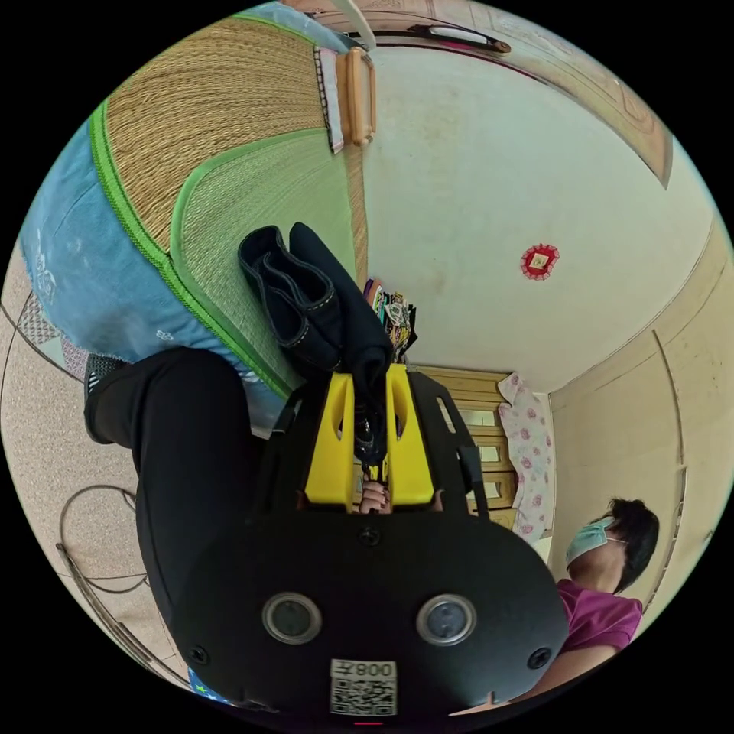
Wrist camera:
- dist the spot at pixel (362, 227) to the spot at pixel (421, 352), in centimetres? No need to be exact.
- Best guess: 182 cm.
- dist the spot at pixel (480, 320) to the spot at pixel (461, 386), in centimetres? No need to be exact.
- Best guess: 108 cm.
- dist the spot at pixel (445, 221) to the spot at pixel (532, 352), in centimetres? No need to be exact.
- Best guess: 207 cm.
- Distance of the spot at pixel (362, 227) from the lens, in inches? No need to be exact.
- 48 in.
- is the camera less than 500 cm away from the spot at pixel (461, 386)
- Yes
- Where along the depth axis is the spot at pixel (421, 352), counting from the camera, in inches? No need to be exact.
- About 108 in.
